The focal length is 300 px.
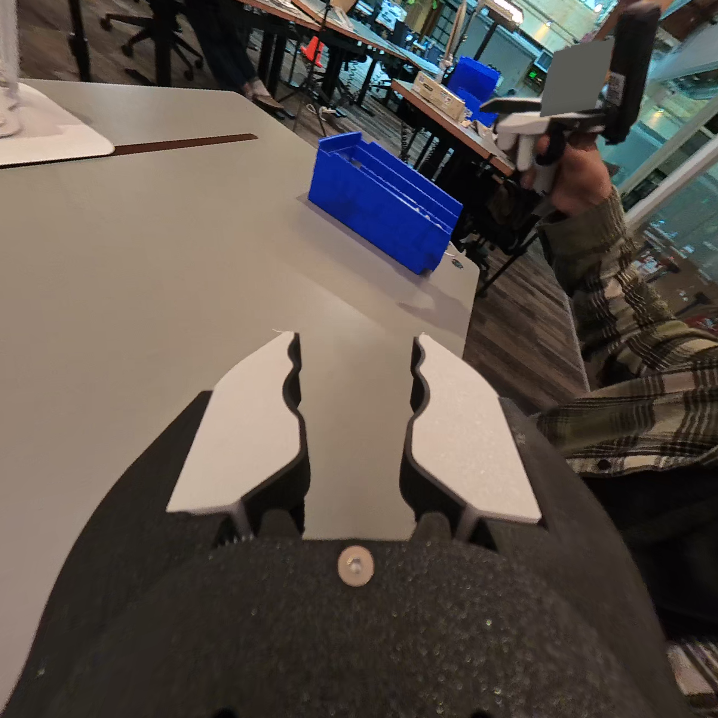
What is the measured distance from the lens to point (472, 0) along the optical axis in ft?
14.243

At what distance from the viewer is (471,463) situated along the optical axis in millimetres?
71

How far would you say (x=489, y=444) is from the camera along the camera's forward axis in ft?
0.250

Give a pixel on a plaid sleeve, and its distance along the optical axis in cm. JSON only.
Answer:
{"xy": [621, 349], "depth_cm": 45.9}

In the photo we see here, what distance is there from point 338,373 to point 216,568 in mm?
318

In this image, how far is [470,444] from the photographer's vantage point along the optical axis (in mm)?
76

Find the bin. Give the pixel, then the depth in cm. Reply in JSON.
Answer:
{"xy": [380, 217], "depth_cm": 55.2}

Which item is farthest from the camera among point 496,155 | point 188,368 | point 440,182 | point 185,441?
point 440,182

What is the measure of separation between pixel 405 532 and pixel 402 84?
201.8cm

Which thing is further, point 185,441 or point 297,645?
point 185,441

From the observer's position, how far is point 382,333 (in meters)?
0.448

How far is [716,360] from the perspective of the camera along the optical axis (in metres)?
0.342

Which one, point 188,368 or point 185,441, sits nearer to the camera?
point 185,441

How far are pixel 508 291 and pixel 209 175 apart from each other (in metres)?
2.875

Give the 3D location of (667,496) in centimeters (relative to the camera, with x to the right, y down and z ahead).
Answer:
(27.5, 12.2, 26.8)

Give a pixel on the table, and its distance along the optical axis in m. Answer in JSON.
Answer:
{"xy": [155, 272], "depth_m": 0.333}

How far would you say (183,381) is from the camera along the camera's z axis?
0.911 ft

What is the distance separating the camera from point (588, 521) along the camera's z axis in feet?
0.198

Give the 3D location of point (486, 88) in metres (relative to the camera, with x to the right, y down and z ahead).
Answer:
(0.847, -1.801, 2.005)

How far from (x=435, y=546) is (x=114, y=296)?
0.364 m
